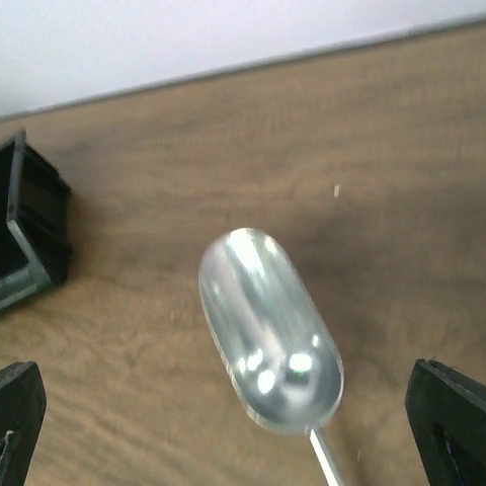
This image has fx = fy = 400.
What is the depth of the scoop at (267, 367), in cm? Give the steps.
Physical span ≈ 5.8 cm
Edge pixels: (232, 385), (330, 335)
Span in the image = √((330 − 232)² + (385 − 335)²) = 110 px
Depth = focal length × physical span / span in the image = 400 × 5.8 / 110 = 21.1 cm
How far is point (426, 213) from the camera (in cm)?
26.4
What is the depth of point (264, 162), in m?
0.353
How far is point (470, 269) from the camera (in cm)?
23.4
